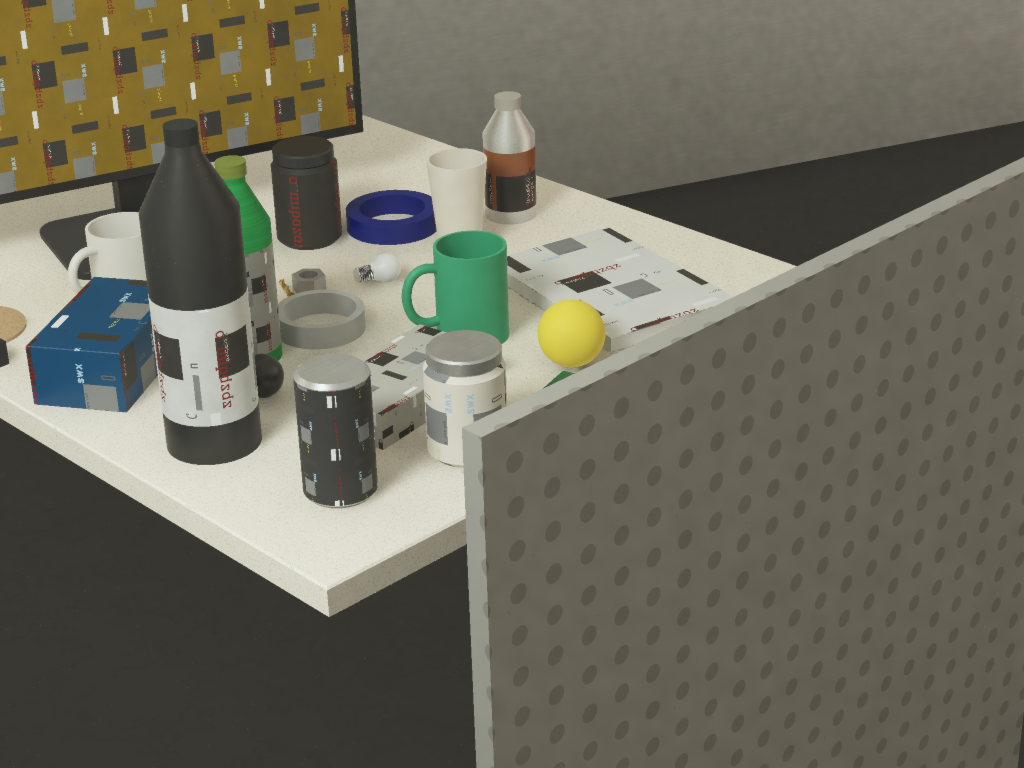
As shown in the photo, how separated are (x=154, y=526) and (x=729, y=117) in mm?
1979

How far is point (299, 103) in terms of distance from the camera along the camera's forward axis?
91.19 inches

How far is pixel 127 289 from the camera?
6.632 ft

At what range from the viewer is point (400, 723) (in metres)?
3.017

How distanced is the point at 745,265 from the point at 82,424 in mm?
738

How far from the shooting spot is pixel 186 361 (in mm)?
1780

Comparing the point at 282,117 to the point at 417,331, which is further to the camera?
the point at 282,117

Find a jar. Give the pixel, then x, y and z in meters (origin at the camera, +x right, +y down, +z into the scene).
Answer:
(306, 193), at (-0.227, -0.210, 2.219)

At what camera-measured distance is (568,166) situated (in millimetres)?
4757

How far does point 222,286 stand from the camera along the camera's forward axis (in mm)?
1757

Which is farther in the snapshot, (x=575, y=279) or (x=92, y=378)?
(x=575, y=279)

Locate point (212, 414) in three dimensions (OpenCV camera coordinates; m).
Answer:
(-0.269, 0.027, 1.805)

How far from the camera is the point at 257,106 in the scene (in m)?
2.293

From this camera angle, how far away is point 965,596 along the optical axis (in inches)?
78.66

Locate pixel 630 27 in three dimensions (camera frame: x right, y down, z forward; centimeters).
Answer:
(27.5, -82.7, 466.5)

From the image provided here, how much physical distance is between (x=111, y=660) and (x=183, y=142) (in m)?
1.640

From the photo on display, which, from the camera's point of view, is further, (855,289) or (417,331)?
(417,331)

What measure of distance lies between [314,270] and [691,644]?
2.289 ft
